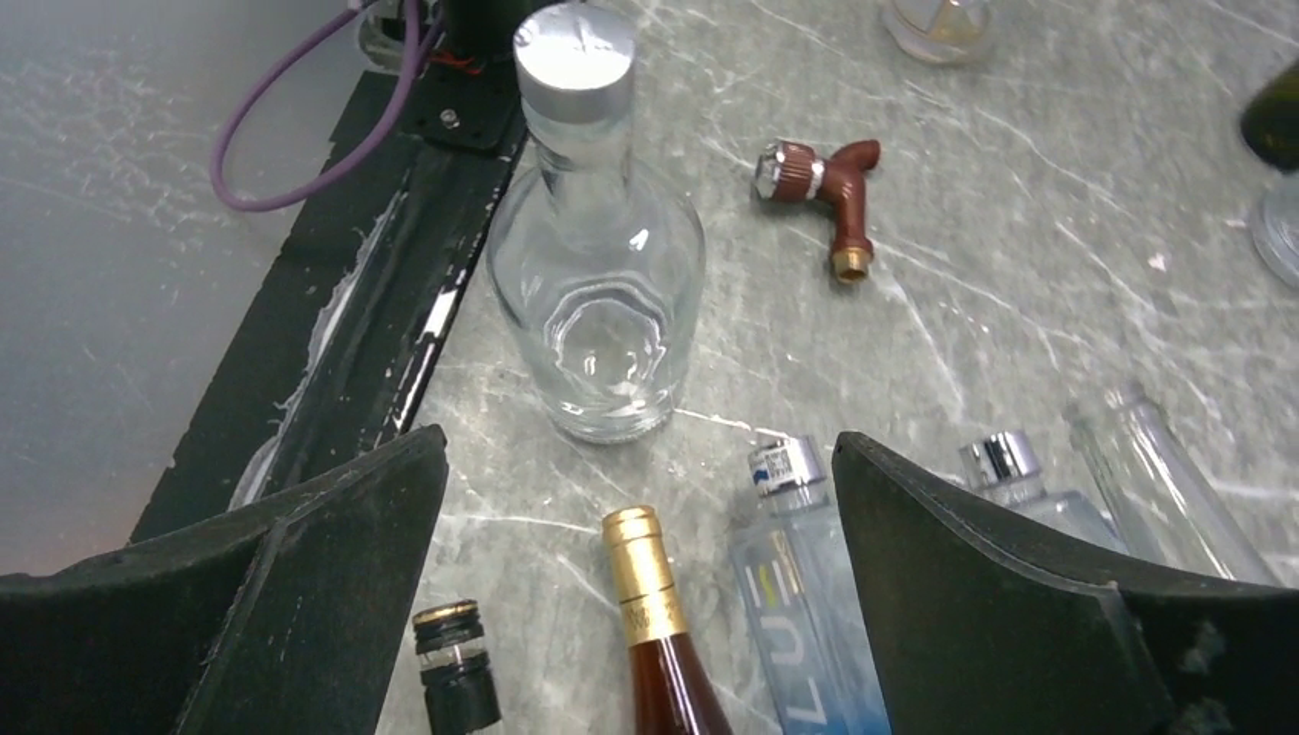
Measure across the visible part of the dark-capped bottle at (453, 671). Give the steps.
Real size ≈ 2.7 cm
Opposite edges: (421, 678), (489, 664)
Apparent size = √((489 − 421)² + (678 − 664)²) = 69 px
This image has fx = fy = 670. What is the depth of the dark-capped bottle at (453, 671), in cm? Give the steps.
Distance from the camera = focal length × real size ÷ apparent size = 670 × 2.7 ÷ 69 = 26.2 cm
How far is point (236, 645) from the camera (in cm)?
7.7
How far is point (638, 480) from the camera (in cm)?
37.6
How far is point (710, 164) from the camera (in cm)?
45.7
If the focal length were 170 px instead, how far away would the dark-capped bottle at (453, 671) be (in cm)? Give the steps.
Distance from the camera = focal length × real size ÷ apparent size = 170 × 2.7 ÷ 69 = 6.7 cm
